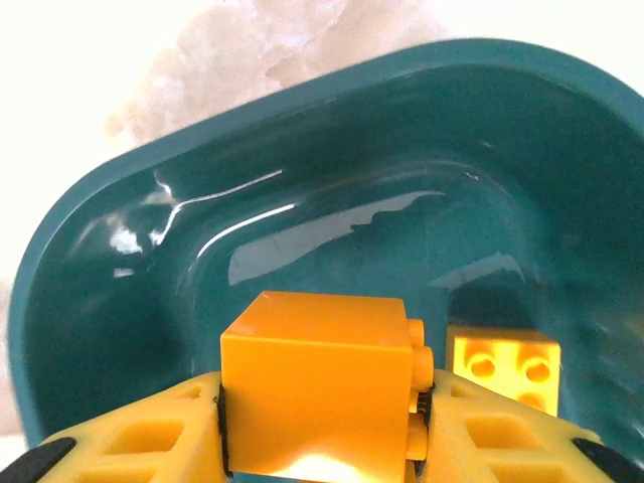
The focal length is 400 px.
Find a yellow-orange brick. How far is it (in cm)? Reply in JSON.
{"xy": [318, 373], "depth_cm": 7.3}
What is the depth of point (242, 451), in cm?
6.2
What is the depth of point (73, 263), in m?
0.108
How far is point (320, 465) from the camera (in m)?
0.074
